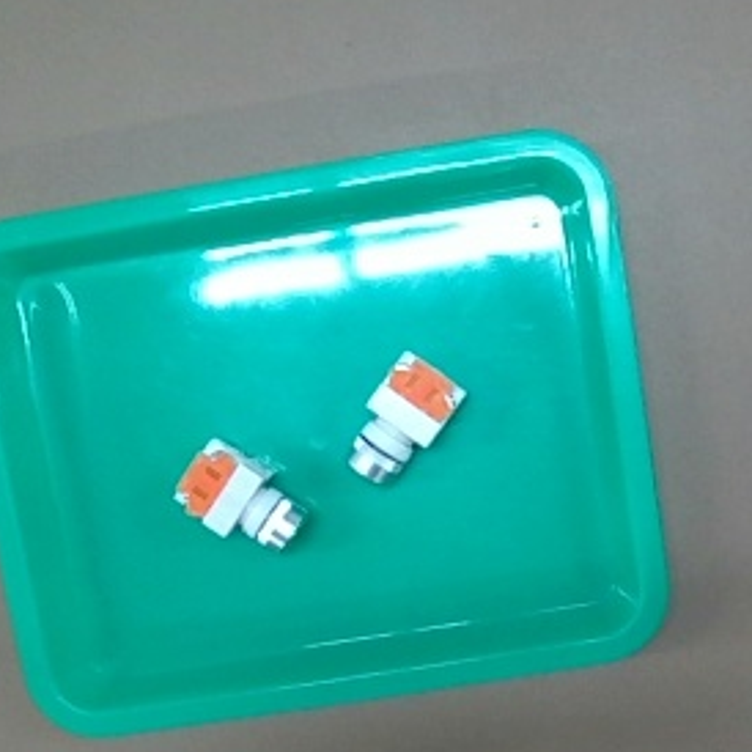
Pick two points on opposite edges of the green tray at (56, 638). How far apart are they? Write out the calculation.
True size ≈ 26.5 cm
Edge pixels: (268, 172), (351, 701)
Size in pixels = √((351 - 268)² + (701 - 172)²) = 535 px
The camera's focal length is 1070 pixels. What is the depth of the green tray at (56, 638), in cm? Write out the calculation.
Distance from the camera = focal length × true size / size in pixels = 1070 × 26.5 / 535 = 53.0 cm
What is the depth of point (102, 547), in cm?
56.3
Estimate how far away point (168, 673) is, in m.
0.567
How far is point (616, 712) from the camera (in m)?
0.570
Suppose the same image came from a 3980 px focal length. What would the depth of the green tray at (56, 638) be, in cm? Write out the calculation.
Distance from the camera = focal length × true size / size in pixels = 3980 × 26.5 / 535 = 197.1 cm
